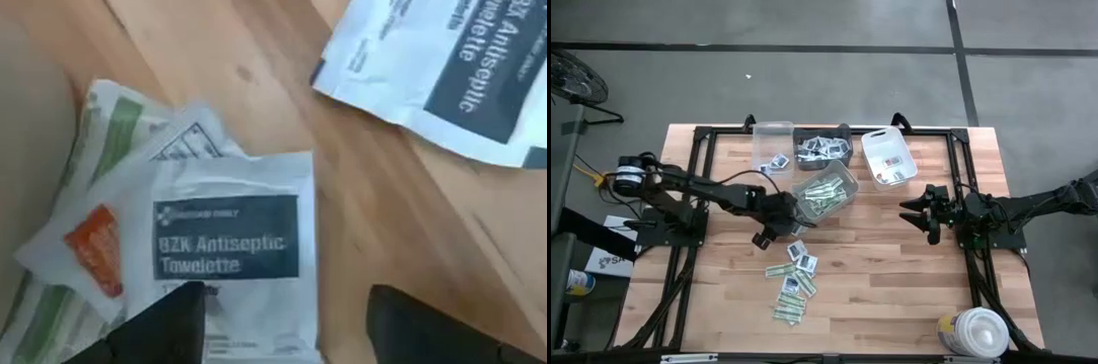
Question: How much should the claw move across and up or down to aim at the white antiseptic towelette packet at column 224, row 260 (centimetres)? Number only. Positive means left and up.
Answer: 1.8, 1.0

